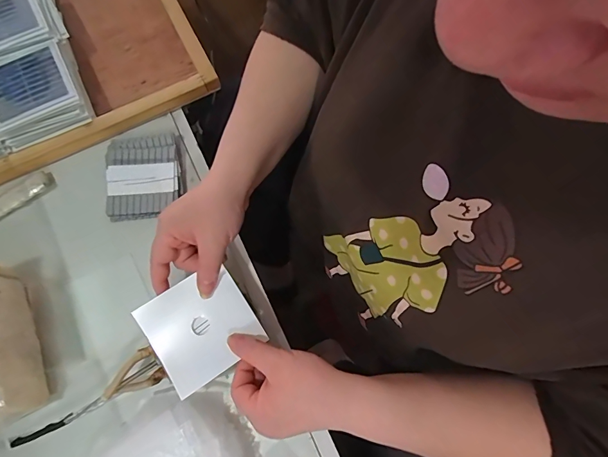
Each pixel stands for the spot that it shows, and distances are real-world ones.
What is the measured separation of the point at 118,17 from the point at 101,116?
0.169 m

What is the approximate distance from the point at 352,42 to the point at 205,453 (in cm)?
36.4

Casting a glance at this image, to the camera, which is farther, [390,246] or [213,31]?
[213,31]

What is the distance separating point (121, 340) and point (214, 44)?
31.98 inches

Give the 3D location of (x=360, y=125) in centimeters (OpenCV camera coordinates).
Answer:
(4.2, -7.7, 28.5)

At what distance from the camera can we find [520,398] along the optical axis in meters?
0.311

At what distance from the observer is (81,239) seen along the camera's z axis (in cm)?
45.4

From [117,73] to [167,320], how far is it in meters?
0.347

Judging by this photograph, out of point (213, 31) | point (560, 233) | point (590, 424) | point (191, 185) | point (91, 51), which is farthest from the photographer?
point (213, 31)

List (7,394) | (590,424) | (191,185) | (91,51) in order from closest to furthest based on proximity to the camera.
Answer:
(590,424) → (7,394) → (191,185) → (91,51)

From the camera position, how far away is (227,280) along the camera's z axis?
0.381 meters

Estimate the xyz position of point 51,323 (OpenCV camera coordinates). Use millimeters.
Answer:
(-277, 104, 417)

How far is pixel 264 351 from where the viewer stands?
33.5 centimetres

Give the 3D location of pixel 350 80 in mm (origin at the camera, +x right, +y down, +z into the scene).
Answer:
(36, -114, 294)

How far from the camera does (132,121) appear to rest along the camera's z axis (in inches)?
18.74

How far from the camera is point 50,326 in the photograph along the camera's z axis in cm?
41.5

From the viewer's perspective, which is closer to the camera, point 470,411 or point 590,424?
point 590,424

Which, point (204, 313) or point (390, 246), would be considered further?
point (204, 313)

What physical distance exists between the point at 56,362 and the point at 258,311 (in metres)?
0.218

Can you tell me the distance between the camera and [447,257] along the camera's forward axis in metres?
0.264

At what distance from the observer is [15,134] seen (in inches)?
17.37

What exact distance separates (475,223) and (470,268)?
1.22 inches

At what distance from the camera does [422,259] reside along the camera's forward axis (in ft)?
0.892
